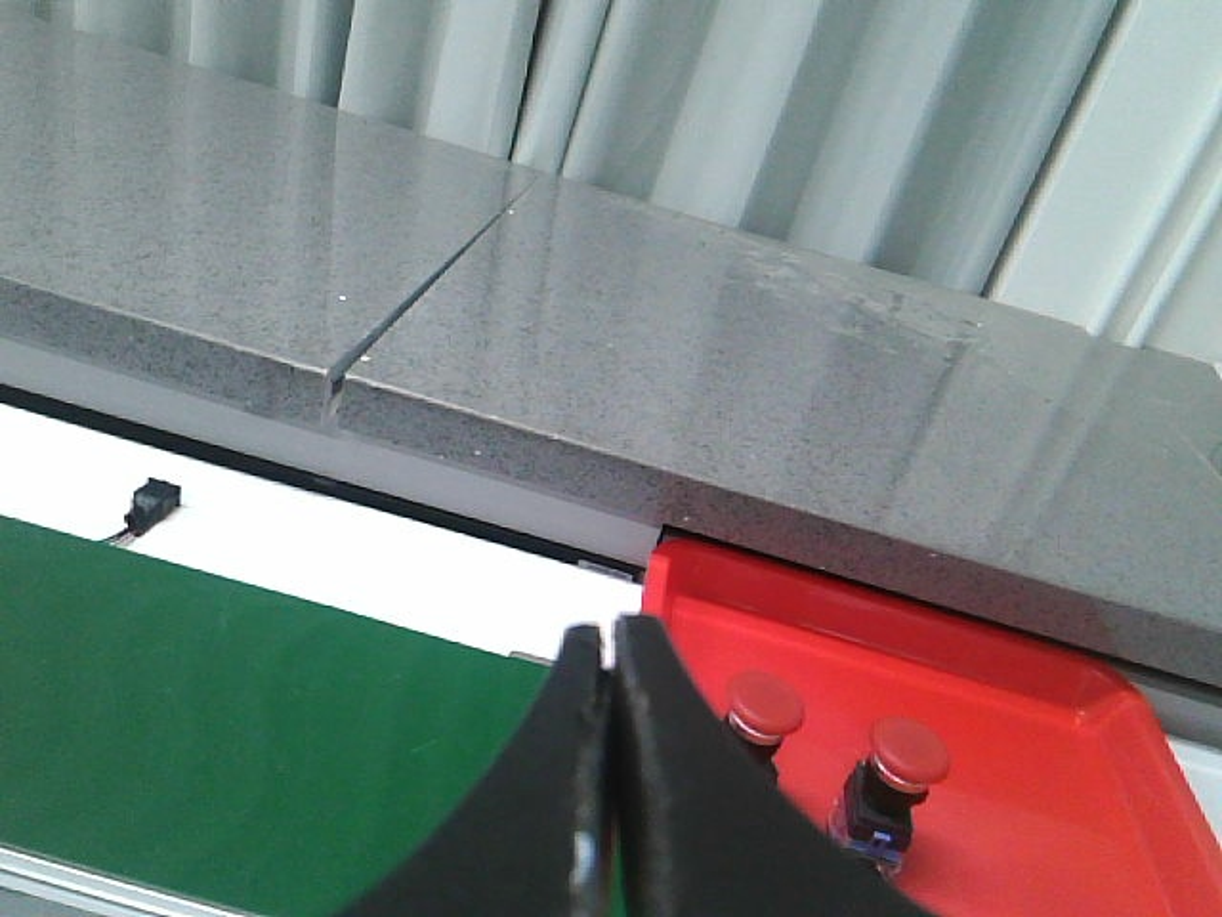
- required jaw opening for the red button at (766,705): 37mm.
